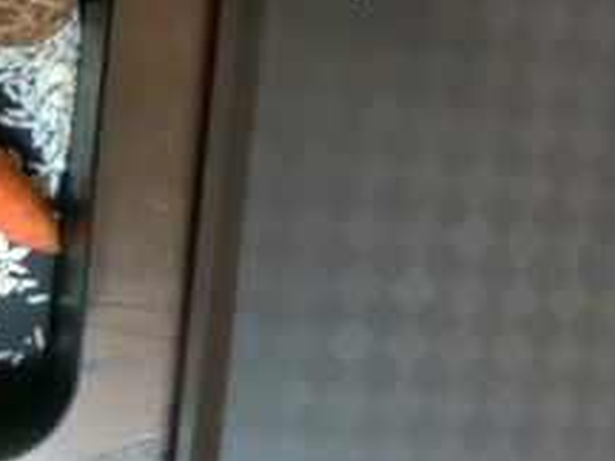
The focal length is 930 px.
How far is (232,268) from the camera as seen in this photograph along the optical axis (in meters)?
0.277

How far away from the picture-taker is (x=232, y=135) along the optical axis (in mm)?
274

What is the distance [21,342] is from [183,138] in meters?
0.076

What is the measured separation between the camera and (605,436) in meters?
0.309

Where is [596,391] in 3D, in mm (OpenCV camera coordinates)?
(94, 53, 307)

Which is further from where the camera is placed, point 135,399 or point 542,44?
point 542,44

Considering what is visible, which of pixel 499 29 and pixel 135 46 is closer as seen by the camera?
pixel 135 46

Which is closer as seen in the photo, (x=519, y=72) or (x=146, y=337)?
(x=146, y=337)

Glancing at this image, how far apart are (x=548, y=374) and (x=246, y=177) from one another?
11.8 cm

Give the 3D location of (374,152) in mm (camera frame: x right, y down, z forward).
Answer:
(20, -24, 285)

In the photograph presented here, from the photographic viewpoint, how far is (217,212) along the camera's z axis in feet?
0.900

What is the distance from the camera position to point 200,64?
0.892ft

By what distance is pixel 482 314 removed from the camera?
297 mm

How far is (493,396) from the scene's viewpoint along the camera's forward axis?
0.982ft

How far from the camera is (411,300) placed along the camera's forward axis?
29.1 centimetres

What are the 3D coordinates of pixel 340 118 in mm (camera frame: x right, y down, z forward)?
(10, -34, 282)

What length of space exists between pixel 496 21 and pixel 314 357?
11.9 centimetres

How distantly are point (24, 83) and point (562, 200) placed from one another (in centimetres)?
17.0

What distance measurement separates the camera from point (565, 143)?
29.9cm

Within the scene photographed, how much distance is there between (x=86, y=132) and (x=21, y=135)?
0.018 metres

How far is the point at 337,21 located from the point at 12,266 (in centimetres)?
12.0
